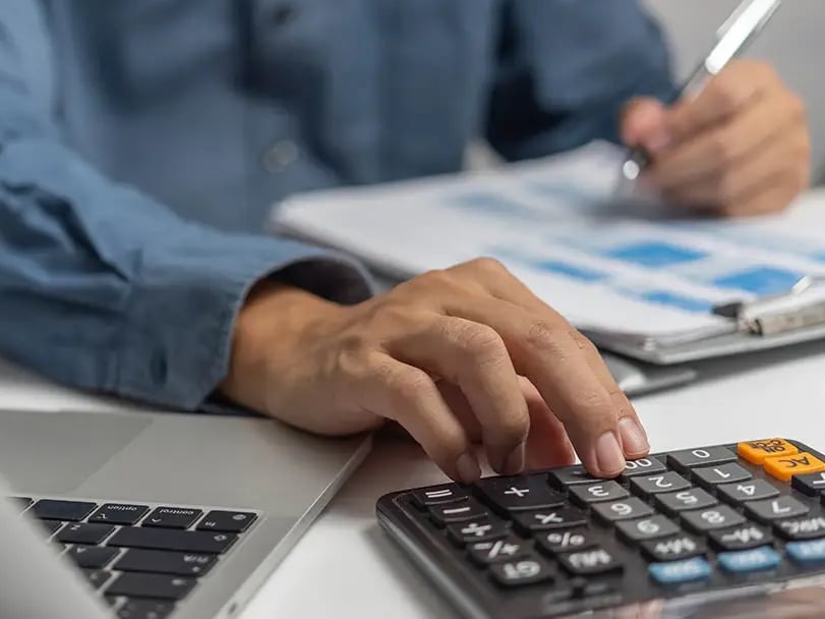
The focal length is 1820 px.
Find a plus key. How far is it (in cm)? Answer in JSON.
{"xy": [520, 494], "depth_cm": 51.6}
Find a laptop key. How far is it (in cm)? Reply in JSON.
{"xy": [173, 540], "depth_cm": 51.0}
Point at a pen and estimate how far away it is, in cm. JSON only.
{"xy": [717, 57], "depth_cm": 82.2}
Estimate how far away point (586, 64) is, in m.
1.042
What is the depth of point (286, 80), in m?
0.947
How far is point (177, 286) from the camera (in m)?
0.657
